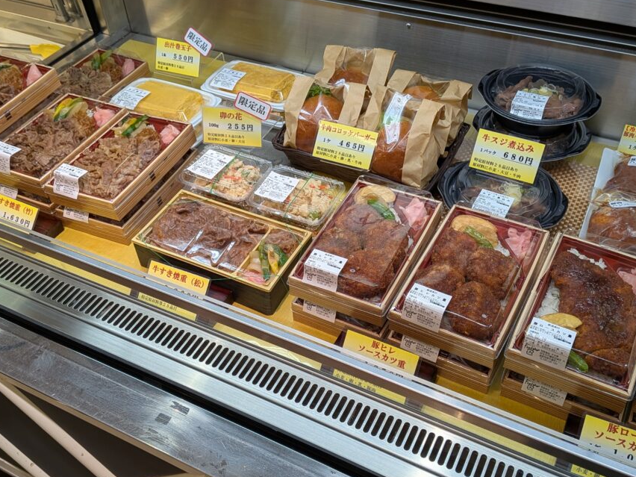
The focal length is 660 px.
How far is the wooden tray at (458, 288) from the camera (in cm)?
86.5
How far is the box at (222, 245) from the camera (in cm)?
98.5
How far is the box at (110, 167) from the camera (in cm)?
108.5
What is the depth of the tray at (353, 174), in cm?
108.6
